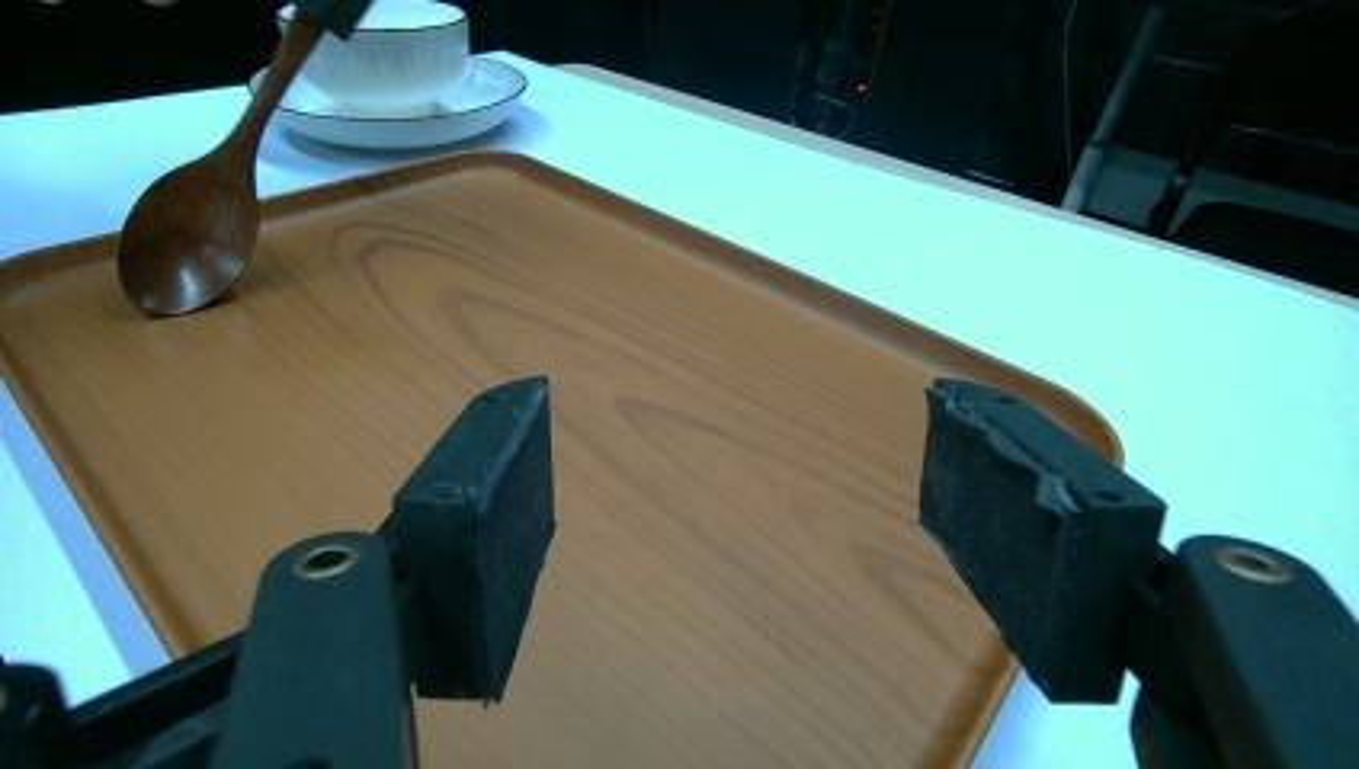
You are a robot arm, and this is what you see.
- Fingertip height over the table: 9.0 centimetres.
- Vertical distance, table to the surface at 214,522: 0.0 centimetres.
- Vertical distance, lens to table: 16.4 centimetres.
